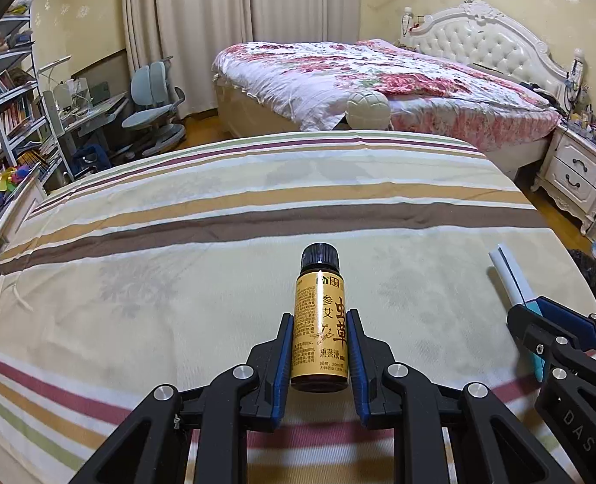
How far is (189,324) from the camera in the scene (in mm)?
139

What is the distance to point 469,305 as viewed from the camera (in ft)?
0.432

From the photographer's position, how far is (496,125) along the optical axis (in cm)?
69.8

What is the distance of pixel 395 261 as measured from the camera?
161mm

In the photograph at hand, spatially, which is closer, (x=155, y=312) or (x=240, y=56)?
(x=155, y=312)

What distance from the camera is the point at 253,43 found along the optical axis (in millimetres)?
1507

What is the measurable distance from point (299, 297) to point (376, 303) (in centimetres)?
5.1

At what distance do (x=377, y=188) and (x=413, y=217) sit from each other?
0.044 m

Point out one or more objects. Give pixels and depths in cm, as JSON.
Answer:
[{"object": "small brown bottle", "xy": [320, 316], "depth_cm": 10.2}]

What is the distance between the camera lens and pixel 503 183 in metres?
0.231

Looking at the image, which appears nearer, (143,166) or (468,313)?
(468,313)

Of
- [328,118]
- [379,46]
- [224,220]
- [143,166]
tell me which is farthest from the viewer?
[379,46]

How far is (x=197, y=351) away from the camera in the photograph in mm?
127

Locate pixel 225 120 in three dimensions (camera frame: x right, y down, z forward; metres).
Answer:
(-0.578, -0.953, 1.873)

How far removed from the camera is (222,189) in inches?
9.25

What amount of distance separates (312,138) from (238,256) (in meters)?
0.199

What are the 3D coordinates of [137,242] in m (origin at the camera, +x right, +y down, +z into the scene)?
(-0.136, -0.002, 0.195)

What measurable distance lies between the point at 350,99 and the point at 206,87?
2381 mm
